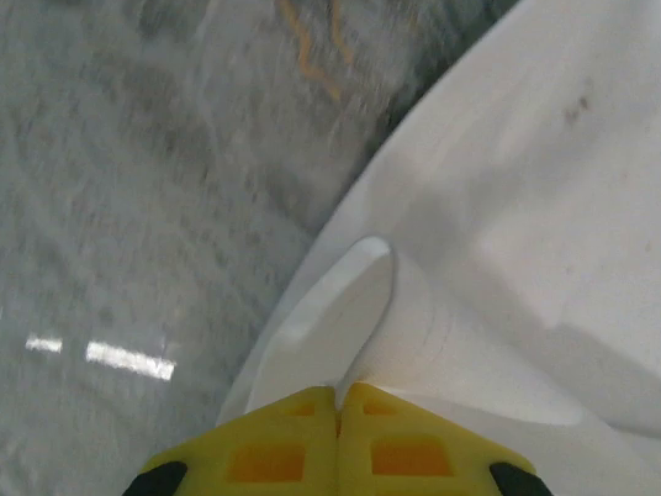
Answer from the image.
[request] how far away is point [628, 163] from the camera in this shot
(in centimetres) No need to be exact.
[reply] ~17 cm
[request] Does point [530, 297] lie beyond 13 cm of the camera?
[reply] yes
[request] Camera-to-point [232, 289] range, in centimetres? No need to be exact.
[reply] ~14 cm
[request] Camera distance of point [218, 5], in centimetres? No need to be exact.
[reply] ~11 cm
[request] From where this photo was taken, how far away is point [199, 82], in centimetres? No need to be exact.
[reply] ~11 cm
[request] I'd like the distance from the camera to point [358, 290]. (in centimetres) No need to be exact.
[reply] ~13 cm
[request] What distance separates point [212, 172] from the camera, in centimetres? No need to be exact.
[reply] ~12 cm
